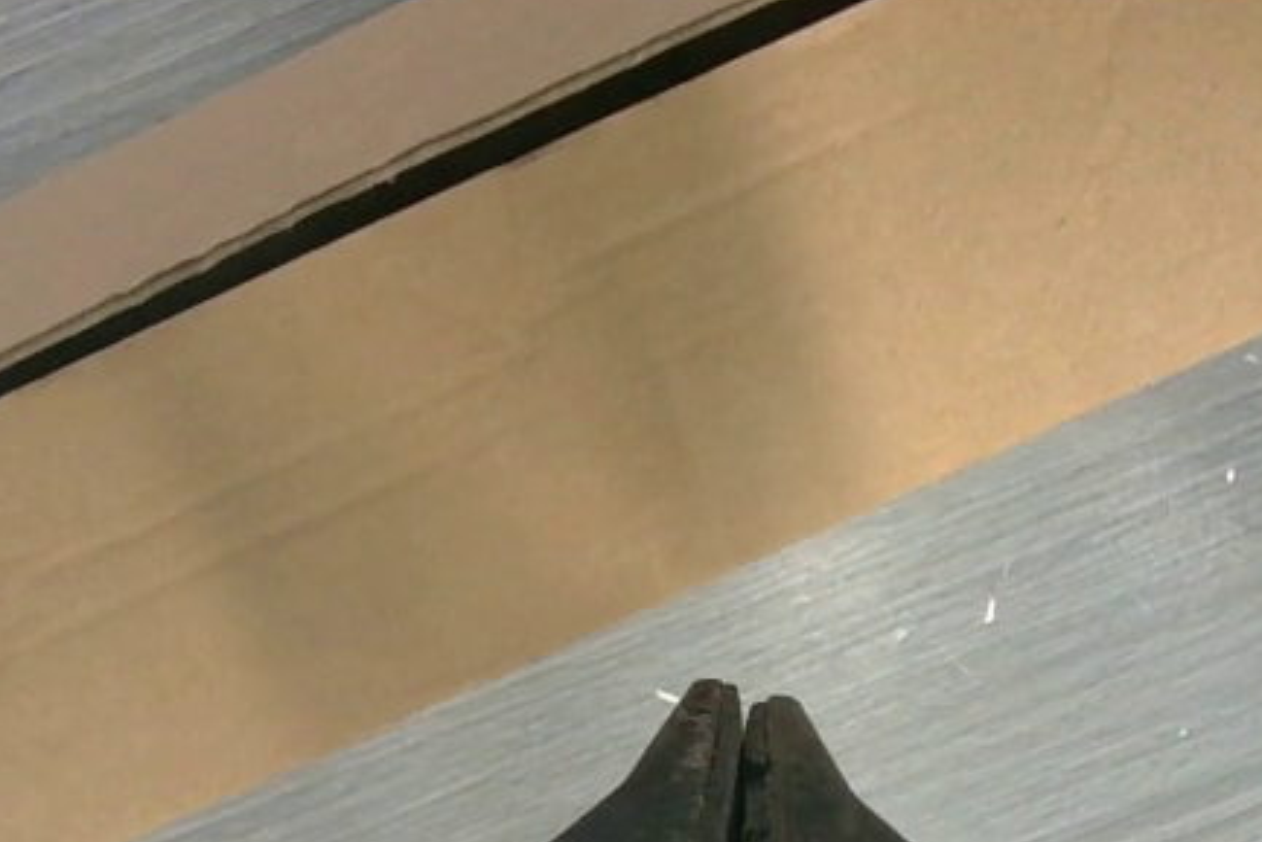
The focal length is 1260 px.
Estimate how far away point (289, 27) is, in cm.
31.5
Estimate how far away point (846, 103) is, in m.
0.157
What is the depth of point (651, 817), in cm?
10.1
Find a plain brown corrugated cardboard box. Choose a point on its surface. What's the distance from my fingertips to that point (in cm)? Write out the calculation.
Where the fingertips would meet: pixel (736, 722), depth ~ 14.9 cm
Plain brown corrugated cardboard box: pixel (1141, 132), depth ~ 16.0 cm
Forward = object depth - fingertip depth = 16.0 - 14.9 = 1.1 cm
Right of the fingertips ~ 5.2 cm
Down from the fingertips ~ -7.4 cm
Total distance = sqrt(forward**2 + right**2 + down**2) = sqrt(1.1**2 + 5.2**2 + (-7.4)**2) = 9.1 cm
